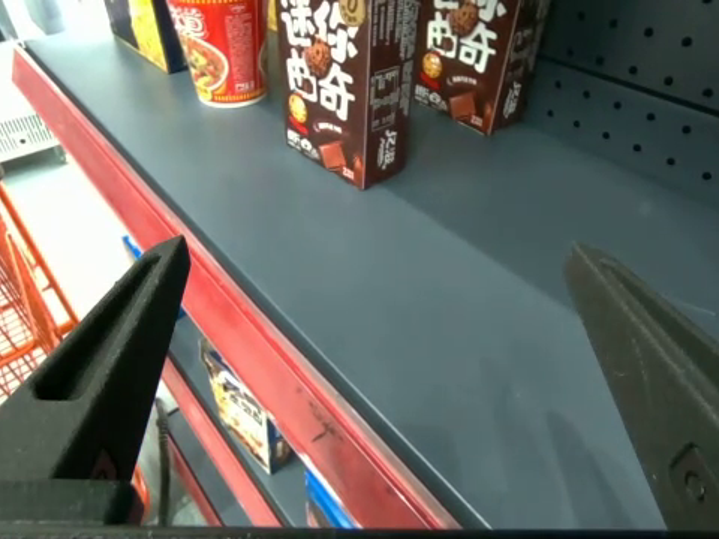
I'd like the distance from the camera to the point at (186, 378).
approximately 67.9 centimetres
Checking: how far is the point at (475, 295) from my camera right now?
approximately 27.8 centimetres
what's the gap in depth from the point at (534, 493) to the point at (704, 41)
approximately 10.8 centimetres
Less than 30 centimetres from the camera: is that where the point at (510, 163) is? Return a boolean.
false
